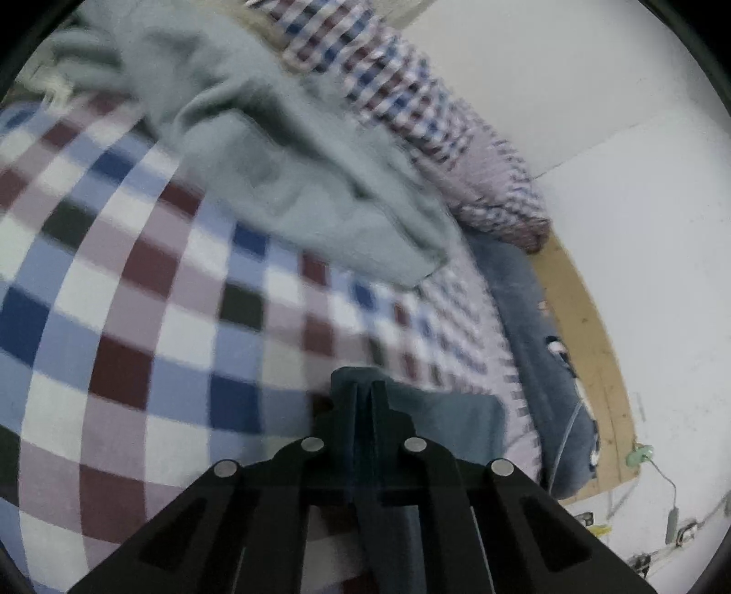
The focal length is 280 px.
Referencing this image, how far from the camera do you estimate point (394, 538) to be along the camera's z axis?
0.092 meters

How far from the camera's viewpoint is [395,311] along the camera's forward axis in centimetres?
24.7

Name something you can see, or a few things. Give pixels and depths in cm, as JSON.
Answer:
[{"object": "small-checked quilt", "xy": [411, 105], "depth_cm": 47.5}, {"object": "crumpled pale grey-green garment", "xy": [293, 183], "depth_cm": 18.5}, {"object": "bed", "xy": [137, 329], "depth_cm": 8.4}]

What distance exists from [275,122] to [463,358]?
0.357 m

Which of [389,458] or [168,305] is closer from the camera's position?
[389,458]

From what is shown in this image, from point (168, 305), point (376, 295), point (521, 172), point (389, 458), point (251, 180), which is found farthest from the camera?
point (521, 172)

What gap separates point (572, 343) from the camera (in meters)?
0.865

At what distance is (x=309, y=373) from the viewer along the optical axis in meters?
0.145

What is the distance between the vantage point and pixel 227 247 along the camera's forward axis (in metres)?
0.138

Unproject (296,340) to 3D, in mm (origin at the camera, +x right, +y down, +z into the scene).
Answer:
(-34, 12, 149)

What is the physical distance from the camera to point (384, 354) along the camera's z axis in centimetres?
20.7

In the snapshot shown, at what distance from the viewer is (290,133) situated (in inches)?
7.06

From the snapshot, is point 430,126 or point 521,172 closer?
point 430,126

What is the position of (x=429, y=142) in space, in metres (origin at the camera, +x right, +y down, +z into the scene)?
(0.160, -0.403, 0.540)

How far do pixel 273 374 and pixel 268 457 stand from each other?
0.132 ft

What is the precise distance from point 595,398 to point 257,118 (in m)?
1.208

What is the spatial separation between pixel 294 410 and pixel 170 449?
64 millimetres

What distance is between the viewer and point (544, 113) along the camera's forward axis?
824mm
